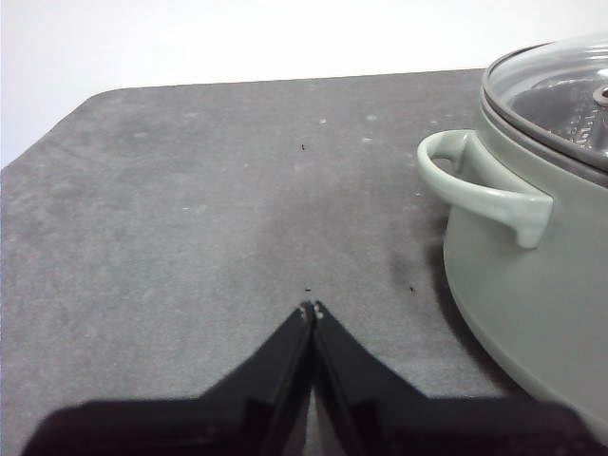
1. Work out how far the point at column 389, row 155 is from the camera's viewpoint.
approximately 0.479 metres
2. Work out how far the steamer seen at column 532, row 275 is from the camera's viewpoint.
approximately 0.188 metres
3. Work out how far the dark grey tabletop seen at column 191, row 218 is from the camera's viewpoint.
approximately 0.392 metres
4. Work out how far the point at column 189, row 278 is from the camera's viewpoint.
approximately 0.324 metres
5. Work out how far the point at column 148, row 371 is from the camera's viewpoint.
approximately 0.258 metres
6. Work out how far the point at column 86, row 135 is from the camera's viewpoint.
approximately 0.567 metres
